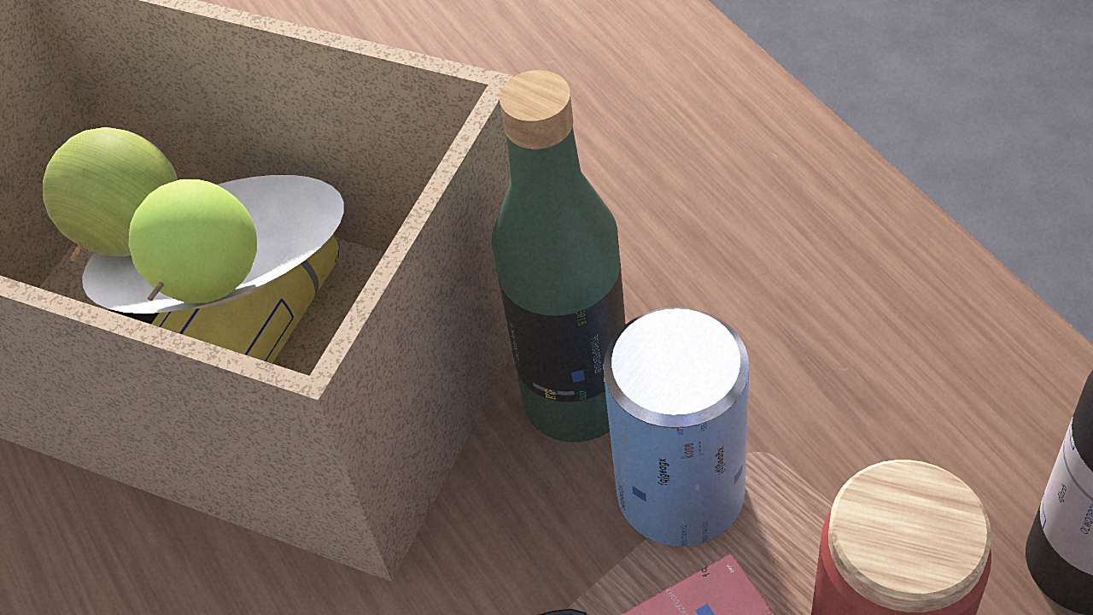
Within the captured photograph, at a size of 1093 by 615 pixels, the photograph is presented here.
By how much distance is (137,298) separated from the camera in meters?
0.720

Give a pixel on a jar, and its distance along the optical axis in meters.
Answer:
(903, 544), 0.568 meters

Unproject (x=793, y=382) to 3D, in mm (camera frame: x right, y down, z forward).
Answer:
(135, 41, 779)

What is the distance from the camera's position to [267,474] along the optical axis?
0.683 metres

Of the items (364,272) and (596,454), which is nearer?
(596,454)

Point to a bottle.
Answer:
[555,264]

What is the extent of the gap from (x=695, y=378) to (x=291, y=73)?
27.9 centimetres

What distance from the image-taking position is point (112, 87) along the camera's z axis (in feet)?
2.749

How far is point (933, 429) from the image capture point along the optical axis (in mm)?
753

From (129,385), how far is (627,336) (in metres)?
0.233

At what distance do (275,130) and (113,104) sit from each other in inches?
4.64

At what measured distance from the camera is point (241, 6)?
1.009m

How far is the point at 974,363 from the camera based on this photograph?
775 millimetres

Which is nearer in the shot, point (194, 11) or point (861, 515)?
point (861, 515)

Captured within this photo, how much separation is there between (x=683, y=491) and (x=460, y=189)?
0.177 meters

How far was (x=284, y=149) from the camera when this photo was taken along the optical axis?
0.815m

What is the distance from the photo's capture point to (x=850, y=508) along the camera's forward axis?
58.0 cm

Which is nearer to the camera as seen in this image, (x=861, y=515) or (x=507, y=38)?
(x=861, y=515)

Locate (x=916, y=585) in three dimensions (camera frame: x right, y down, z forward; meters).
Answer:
(0.144, 0.108, 0.558)
